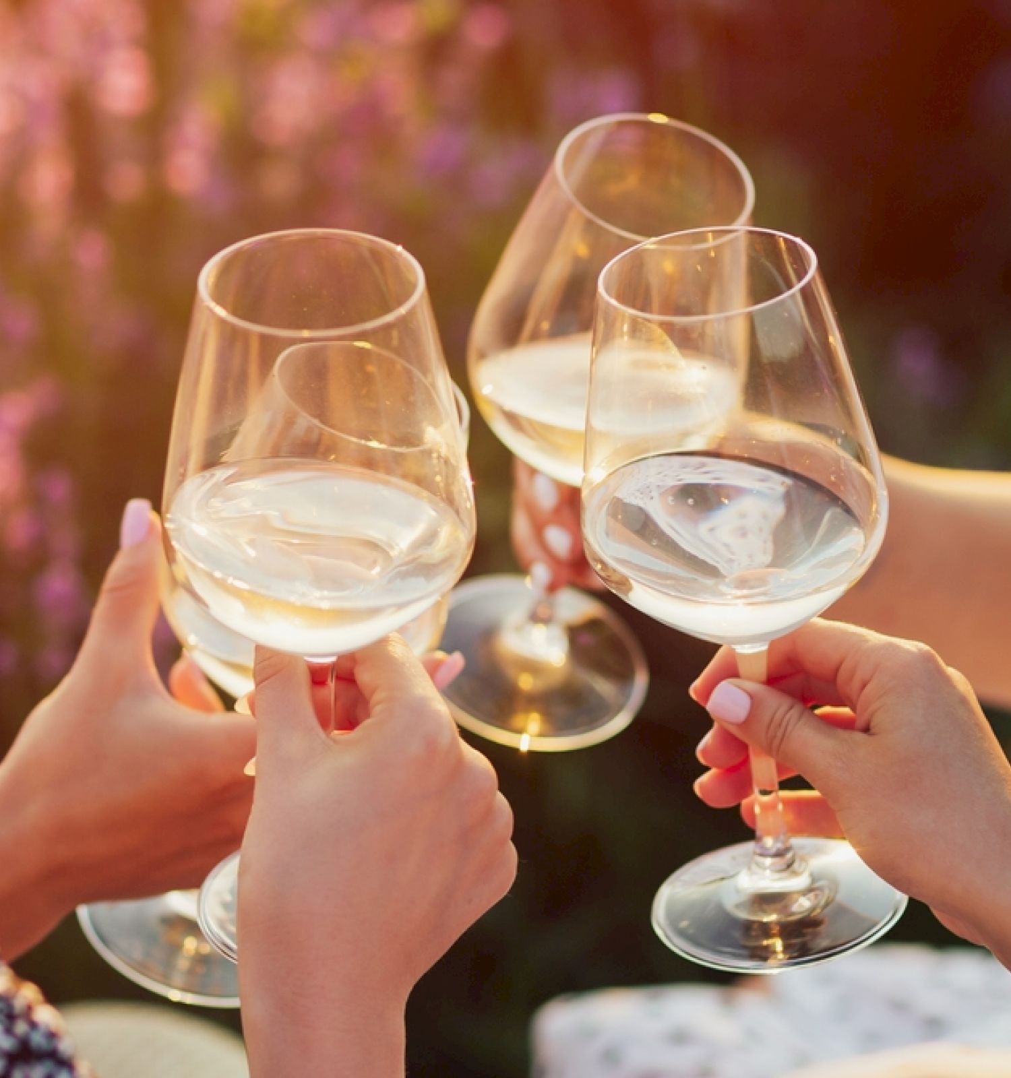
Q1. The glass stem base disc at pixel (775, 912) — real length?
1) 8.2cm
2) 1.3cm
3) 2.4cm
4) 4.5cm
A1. 1

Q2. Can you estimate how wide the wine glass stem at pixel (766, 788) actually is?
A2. 0.8cm

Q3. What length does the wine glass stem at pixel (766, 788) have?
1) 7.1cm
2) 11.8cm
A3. 1

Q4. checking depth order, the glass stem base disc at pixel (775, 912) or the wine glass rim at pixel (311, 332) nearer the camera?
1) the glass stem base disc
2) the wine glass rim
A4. 2

